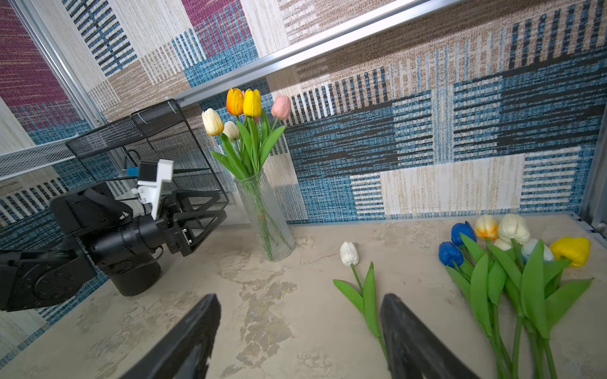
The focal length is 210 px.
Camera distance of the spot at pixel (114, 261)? 13.3 inches
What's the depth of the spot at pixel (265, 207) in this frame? 18.3 inches
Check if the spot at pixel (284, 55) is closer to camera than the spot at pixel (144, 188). nope
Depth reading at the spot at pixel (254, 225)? 19.4 inches
